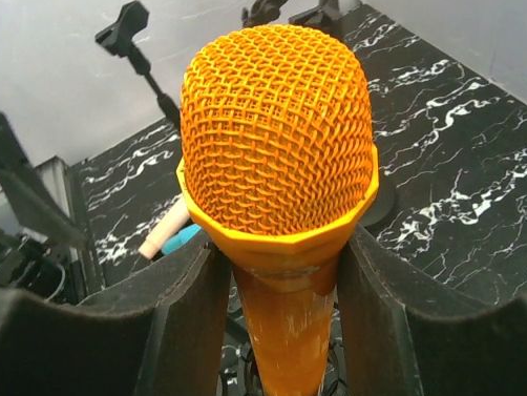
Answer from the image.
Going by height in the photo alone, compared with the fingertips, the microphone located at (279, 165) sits higher.
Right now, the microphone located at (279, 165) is 0.061 m from the gripper tips.
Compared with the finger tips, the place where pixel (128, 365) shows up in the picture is lower.
